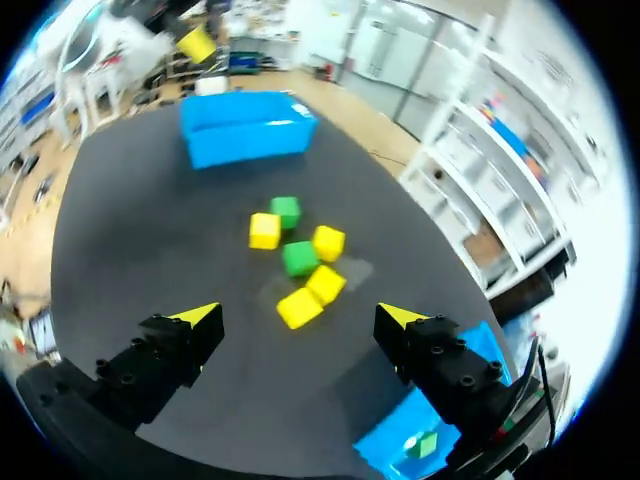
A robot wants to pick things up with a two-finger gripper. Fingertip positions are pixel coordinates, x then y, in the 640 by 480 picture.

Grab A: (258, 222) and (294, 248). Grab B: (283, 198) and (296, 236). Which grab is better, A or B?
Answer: B

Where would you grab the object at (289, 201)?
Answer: [[262, 210], [298, 231]]

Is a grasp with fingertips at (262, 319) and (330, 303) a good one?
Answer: No

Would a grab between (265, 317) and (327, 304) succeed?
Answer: No

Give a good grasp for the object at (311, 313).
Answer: [[277, 288], [317, 334]]

